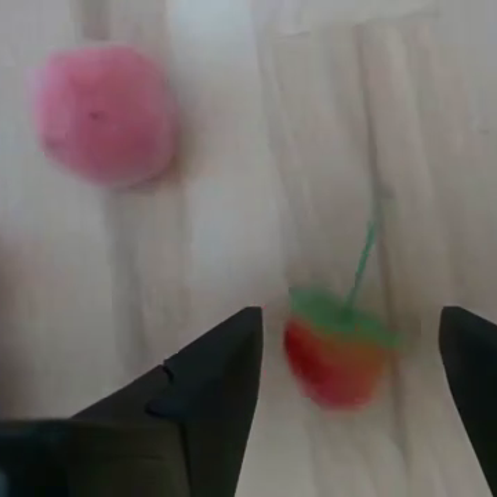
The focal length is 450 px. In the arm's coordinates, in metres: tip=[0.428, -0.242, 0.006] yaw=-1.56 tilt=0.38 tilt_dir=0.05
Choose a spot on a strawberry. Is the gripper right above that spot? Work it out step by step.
Strawberry: at (334, 365)
Spot straight below the gripper: (354, 327)
Offset right in the picture ≈ -0.005 m
Offset up in the picture ≈ -0.009 m
Picture right, in the arm's axes = (cos(yaw), sin(yaw)) = (cos(-1.56), sin(-1.56)) = (0.011, -1.000)
Picture up, in the arm's axes = (-sin(yaw), cos(yaw)) = (1.000, 0.011)
Move = offset right × picture right + offset up × picture up = -0.005 × (0.011, -1.000) + (-0.009) × (1.000, 0.011) = (-0.009, 0.005) m
Goal = tip + move = (0.428, -0.242) + (-0.009, 0.005) = (0.419, -0.237) m
Length of the move = √((-0.009)² + 0.005²) = 0.010 m
Lined up (within 0.02 m)? 0.010 < 0.02, so yes
